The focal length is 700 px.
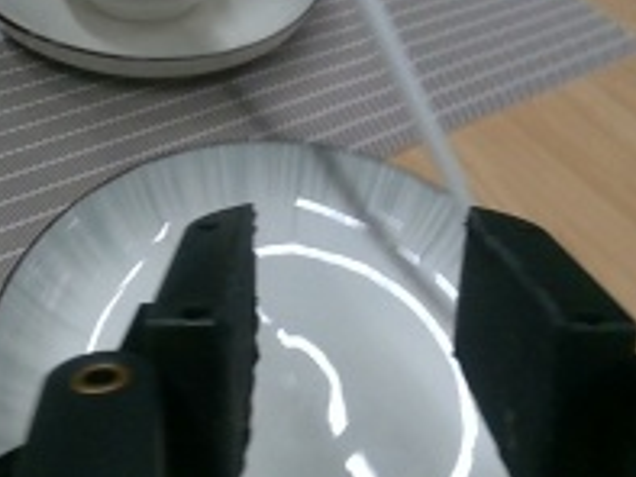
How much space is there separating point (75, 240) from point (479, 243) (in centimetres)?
16.6

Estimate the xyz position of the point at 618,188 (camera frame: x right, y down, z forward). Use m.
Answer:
(0.142, -0.024, 0.338)

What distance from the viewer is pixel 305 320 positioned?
9.73 inches

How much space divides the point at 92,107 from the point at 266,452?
18.0cm

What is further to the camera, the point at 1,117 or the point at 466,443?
the point at 1,117

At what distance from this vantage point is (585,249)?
1.012 feet

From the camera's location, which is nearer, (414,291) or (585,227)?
(414,291)

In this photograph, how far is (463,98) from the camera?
362mm

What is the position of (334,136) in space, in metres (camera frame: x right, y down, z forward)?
(0.007, -0.047, 0.327)

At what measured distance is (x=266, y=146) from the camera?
10.18 inches

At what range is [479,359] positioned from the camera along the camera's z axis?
0.094 m

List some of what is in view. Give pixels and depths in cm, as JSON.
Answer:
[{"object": "plate", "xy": [92, 285], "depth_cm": 22.9}]

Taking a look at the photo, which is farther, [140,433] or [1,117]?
[1,117]

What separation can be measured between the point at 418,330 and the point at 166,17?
19.9cm

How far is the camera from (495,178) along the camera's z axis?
1.075 feet

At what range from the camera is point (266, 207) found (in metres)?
0.263

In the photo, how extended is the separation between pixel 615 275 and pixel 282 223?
14.5cm

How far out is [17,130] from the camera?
297 millimetres
